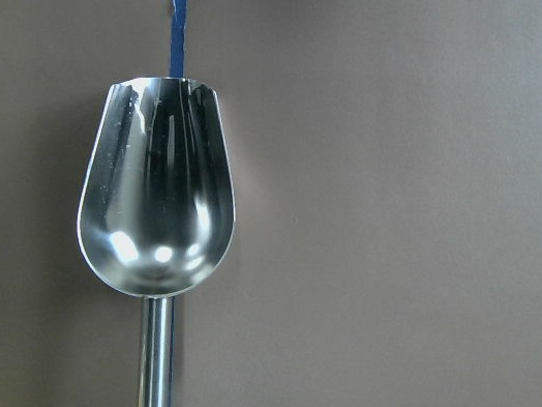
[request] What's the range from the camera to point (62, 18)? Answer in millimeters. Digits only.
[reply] 336
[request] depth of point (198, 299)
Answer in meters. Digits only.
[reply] 0.350
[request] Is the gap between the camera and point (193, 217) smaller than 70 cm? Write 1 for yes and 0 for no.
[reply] 1
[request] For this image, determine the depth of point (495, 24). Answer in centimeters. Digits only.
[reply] 33.8
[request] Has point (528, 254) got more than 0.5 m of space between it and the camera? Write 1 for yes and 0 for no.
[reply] 0
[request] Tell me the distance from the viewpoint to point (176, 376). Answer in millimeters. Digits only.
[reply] 354
